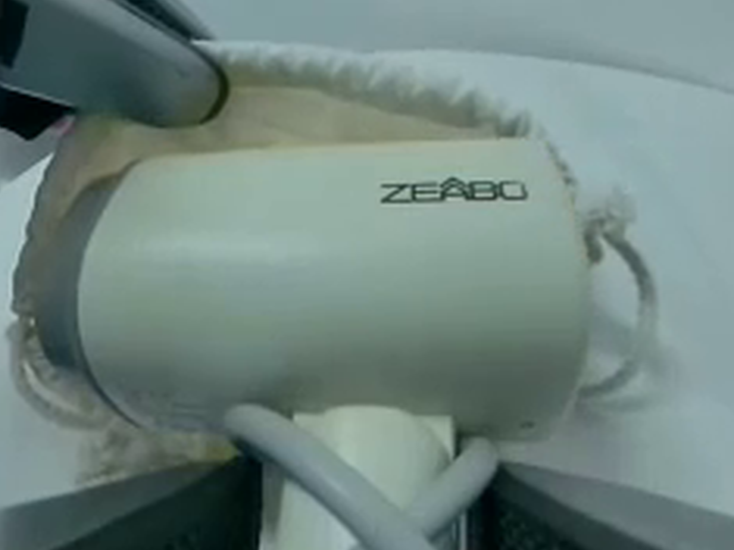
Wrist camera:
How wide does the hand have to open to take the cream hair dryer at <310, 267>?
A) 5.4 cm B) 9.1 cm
A
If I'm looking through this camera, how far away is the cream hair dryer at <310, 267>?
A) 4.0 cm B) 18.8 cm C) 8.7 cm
C
